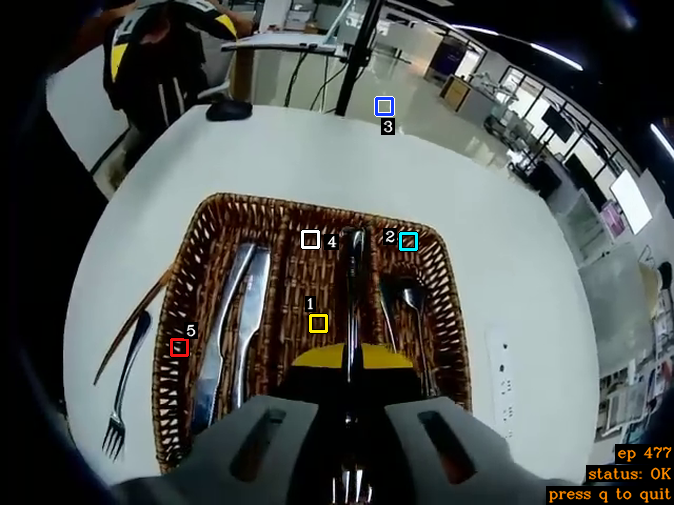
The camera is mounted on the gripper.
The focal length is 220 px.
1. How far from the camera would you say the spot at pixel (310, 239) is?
About 0.239 metres from the camera.
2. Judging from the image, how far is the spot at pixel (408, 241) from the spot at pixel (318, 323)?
Best guess: 0.133 metres.
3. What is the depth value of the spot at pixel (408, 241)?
Approximately 0.247 metres.
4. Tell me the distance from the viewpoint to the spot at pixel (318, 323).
The depth is 0.194 metres.
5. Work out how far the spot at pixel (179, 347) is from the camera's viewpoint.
Depth: 0.133 metres.
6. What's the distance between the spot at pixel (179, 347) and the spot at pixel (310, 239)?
Around 0.175 metres, point to point.
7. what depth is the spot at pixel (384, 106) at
The spot at pixel (384, 106) sits about 2.723 metres away.
